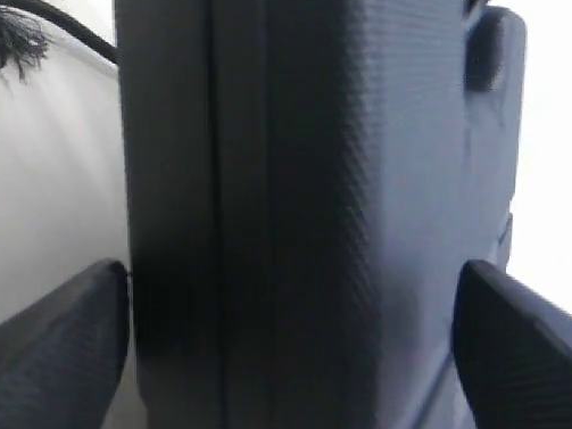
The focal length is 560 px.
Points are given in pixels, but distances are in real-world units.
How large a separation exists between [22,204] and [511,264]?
427mm

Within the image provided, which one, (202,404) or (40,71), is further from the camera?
(40,71)

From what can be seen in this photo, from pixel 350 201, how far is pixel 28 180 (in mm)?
158

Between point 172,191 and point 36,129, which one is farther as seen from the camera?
point 36,129

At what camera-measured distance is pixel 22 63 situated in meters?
0.23

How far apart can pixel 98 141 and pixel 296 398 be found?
0.580 ft

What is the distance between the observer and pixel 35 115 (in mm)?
223

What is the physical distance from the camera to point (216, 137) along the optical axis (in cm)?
9.7

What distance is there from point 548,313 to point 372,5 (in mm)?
58

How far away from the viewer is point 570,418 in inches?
3.15

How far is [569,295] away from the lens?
497 mm

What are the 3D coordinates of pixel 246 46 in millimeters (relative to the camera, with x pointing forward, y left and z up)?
(90, 7, 28)

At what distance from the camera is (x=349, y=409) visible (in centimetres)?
9.9

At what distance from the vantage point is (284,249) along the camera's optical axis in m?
0.10

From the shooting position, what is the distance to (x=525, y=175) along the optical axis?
1.567ft

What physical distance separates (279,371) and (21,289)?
0.391ft

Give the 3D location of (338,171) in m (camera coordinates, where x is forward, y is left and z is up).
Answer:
(0.089, -0.008, 0.007)

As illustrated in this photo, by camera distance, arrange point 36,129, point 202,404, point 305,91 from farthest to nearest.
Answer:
point 36,129 → point 202,404 → point 305,91

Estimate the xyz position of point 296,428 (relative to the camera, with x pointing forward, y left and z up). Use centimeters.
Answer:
(10.4, -0.2, -3.8)

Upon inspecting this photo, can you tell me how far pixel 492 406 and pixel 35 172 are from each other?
0.18 metres

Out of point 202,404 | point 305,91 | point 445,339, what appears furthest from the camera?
point 445,339

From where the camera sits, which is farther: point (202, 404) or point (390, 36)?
point (202, 404)

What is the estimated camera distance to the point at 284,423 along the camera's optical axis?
105mm
